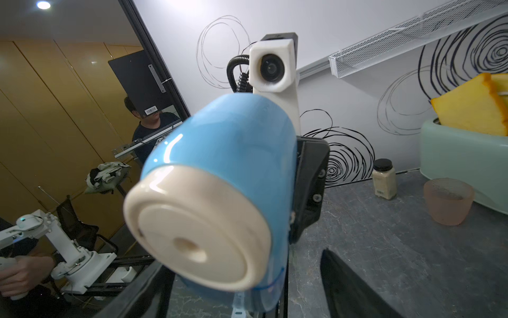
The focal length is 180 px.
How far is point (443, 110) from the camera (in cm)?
43.9
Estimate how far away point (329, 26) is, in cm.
50.7
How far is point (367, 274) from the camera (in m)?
0.385
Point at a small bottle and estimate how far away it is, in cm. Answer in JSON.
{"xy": [383, 173], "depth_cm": 48.5}
